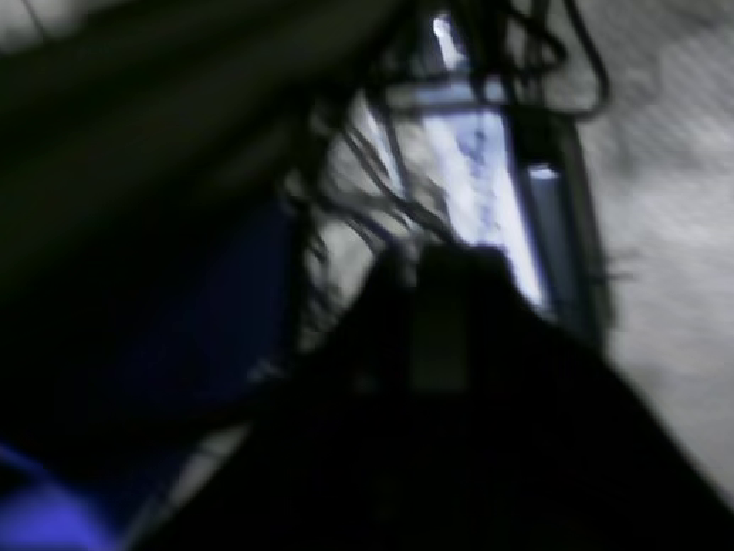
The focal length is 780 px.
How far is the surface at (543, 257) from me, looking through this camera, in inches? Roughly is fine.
roughly 24 in
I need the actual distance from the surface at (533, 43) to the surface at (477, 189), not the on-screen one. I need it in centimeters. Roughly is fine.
roughly 12 cm
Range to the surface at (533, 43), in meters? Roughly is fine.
roughly 0.59 m
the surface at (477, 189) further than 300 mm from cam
yes
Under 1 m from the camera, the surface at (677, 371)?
yes
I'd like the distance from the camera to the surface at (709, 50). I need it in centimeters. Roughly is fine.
roughly 56 cm
